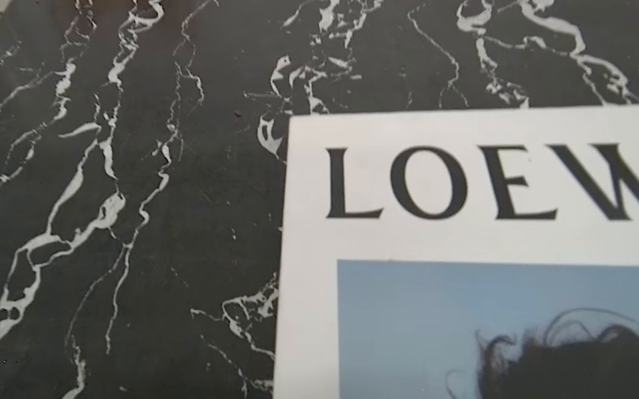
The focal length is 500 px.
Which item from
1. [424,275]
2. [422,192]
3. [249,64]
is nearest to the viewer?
[424,275]

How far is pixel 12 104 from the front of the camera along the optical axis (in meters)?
0.275

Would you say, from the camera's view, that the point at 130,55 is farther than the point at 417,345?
Yes

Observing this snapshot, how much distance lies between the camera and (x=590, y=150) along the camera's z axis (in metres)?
0.246

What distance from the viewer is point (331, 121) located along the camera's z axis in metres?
0.262

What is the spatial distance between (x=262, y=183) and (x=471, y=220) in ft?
0.302

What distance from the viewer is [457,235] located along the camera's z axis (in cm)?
21.6

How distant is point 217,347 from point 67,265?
0.260ft

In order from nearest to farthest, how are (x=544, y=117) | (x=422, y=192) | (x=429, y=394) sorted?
1. (x=429, y=394)
2. (x=422, y=192)
3. (x=544, y=117)

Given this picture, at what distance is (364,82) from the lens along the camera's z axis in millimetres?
281

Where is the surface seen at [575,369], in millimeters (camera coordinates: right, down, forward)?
(85, 54, 185)

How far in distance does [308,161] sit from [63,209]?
12.1 centimetres

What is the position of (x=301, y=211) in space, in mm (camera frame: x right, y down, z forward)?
(-10, 5, 225)

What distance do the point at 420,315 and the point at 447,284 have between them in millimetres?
17

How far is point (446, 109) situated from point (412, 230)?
0.077 meters

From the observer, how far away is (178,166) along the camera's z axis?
24.2 centimetres

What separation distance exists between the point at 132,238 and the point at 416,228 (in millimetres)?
125

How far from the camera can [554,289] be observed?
0.662 feet

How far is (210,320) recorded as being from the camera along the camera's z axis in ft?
0.626

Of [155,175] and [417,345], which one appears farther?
[155,175]

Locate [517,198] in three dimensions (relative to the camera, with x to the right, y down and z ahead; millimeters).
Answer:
(82, 0, 228)

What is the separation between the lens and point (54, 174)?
23.9 cm

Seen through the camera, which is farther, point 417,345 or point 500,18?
point 500,18
